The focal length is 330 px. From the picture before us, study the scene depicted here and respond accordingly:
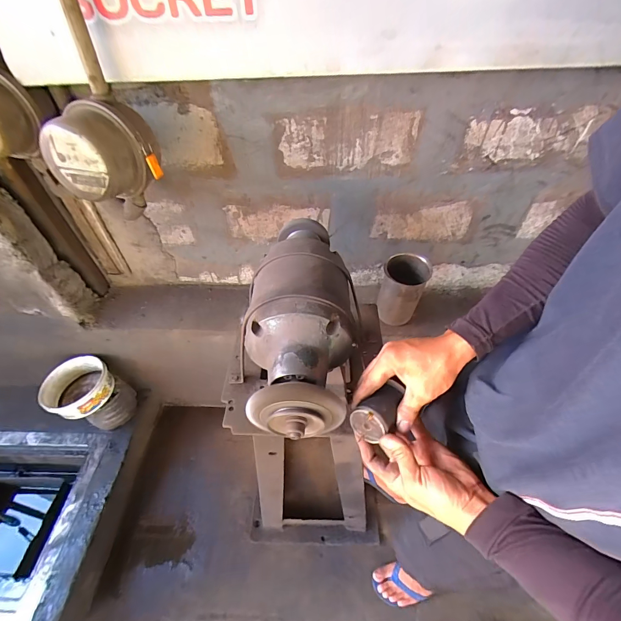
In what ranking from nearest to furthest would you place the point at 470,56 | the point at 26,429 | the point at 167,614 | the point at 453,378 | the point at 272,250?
the point at 453,378, the point at 272,250, the point at 470,56, the point at 167,614, the point at 26,429

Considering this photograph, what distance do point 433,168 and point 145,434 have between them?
137.3 cm

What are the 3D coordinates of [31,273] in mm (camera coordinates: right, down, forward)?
(-768, -100, 897)

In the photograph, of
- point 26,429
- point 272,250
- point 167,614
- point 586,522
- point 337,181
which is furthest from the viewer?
point 26,429

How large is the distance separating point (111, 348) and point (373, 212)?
1000 mm

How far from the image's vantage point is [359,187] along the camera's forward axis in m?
0.884

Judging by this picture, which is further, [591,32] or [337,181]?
[337,181]

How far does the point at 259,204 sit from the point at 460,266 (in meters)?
0.673

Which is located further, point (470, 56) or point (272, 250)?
point (470, 56)

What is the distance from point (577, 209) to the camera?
370 millimetres

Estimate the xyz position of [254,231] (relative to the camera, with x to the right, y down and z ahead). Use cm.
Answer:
(-17.3, -24.4, 100.2)

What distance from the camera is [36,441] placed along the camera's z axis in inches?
49.24

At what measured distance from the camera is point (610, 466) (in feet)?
0.704

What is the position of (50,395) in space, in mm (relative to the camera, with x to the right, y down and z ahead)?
(-911, 297, 1144)

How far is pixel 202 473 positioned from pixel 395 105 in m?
1.387

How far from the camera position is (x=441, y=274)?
3.648ft

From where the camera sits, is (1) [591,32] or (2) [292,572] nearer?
(1) [591,32]

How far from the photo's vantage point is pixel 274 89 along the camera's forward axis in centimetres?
68.4

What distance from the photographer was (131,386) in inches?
52.51

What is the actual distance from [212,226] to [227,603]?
3.815ft

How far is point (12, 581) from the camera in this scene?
1.132 m

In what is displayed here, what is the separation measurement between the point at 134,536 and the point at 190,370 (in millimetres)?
582

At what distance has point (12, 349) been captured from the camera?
1.204 meters
